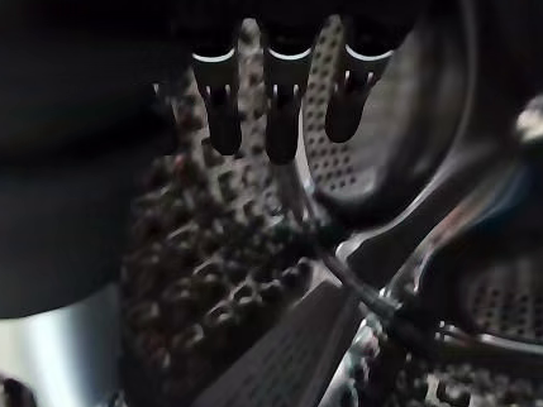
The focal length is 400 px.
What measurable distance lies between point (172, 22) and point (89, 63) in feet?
0.039

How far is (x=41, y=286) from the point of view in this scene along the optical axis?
0.057m

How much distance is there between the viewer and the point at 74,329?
2.50 inches

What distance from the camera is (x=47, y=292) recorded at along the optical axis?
0.191 ft

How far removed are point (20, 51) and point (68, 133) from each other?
10 millimetres

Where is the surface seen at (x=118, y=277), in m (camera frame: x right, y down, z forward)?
(-0.027, 0.013, 0.068)

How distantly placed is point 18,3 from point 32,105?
0.41 inches

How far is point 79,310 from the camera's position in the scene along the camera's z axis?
6.3cm

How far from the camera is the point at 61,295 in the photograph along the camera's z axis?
6.0cm

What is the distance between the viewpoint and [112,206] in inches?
2.33

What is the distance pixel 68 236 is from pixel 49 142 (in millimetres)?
15

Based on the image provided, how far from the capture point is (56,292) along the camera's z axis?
59 millimetres

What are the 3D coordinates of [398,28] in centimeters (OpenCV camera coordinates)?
(2.6, -3.7, 9.2)

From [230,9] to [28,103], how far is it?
0.042 meters

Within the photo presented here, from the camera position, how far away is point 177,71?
0.192ft

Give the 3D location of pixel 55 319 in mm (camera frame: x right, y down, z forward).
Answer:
(-35, 19, 61)

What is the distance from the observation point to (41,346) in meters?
0.062
